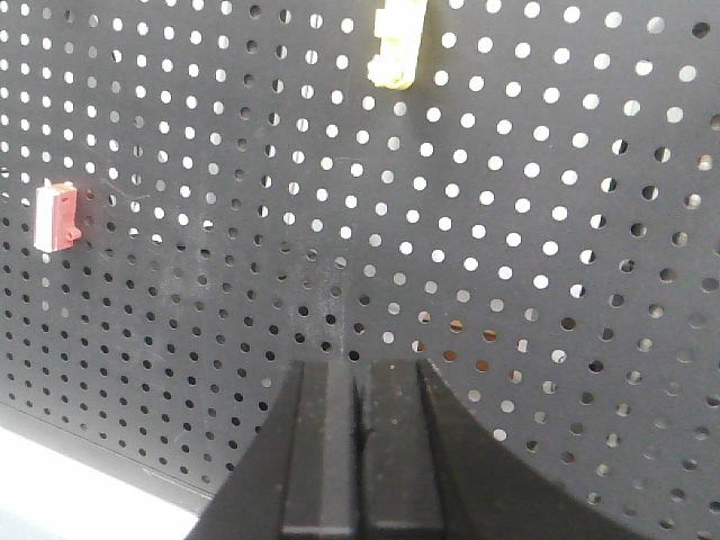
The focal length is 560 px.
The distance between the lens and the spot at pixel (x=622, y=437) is 0.262m.
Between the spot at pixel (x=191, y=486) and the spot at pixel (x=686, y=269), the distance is 0.308m.
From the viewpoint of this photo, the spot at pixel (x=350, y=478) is 0.077m away.
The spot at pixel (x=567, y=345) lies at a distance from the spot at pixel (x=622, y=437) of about 0.050m.
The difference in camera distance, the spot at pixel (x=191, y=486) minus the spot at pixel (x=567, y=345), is 0.098m.
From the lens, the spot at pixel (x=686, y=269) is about 0.240m away.
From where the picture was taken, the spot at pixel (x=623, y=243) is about 0.245m away.
